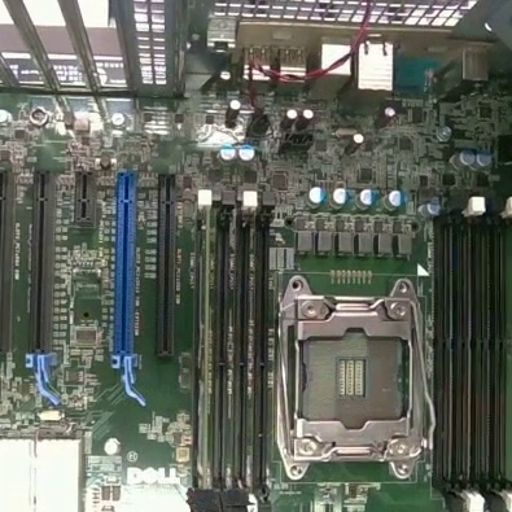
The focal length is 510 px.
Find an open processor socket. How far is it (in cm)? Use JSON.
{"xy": [350, 375], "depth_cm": 26.0}
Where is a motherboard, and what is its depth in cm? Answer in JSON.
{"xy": [105, 429], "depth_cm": 25.5}
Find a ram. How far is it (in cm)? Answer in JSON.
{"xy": [208, 351], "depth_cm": 25.8}
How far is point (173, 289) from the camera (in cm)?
25.8
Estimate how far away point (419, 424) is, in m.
0.26
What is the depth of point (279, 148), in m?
0.26
